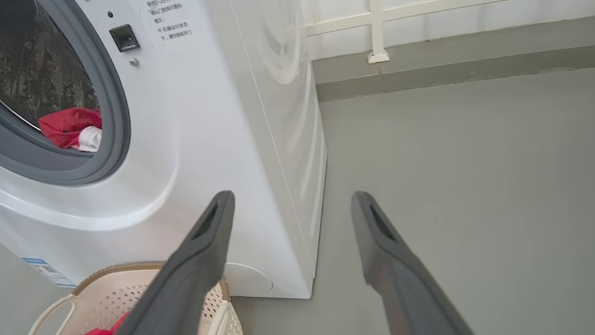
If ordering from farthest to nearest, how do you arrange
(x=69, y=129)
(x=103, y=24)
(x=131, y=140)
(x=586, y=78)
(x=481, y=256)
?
(x=586, y=78) > (x=481, y=256) > (x=69, y=129) > (x=131, y=140) > (x=103, y=24)

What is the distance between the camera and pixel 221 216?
9.2 cm

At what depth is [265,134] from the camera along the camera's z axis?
337mm

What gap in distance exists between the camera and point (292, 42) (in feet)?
1.679

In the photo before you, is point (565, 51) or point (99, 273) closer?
point (99, 273)

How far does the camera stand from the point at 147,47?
26.9 cm

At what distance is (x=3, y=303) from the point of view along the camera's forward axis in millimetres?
654

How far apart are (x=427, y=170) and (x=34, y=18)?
936 mm

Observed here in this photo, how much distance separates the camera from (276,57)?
40.2 centimetres

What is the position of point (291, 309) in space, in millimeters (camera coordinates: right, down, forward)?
(-12, 251, 514)

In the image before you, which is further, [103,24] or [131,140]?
[131,140]

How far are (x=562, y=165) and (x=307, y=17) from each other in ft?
3.012

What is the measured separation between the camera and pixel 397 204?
0.657 meters

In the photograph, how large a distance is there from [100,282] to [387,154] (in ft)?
2.302

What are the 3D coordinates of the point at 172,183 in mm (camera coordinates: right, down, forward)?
(-153, 20, 355)

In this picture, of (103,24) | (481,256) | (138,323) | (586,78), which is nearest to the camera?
(138,323)

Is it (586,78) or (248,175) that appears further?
(586,78)

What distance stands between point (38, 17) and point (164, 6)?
0.611 metres

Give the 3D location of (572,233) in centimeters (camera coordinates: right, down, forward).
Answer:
(48.3, 11.5, 52.2)

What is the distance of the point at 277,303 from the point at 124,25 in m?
0.474

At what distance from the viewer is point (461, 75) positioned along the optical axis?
1.014 metres

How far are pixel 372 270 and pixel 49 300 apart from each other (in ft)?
2.795

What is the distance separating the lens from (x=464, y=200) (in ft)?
2.071
